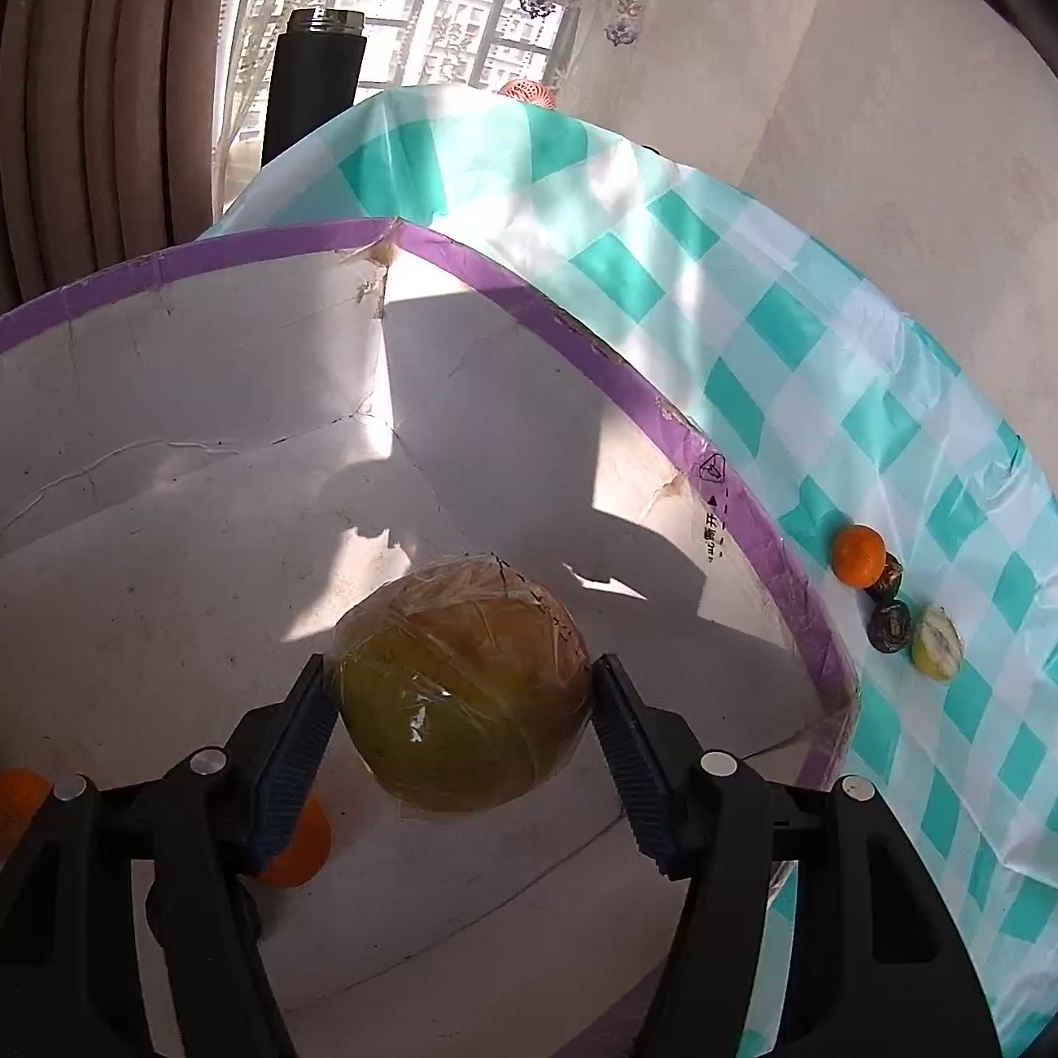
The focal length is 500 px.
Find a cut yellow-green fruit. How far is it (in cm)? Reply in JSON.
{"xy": [458, 674], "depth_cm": 9.5}
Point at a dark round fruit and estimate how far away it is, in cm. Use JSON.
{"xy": [892, 622], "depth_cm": 25.3}
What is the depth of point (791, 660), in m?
0.113
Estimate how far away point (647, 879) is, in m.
0.157
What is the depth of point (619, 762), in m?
0.090
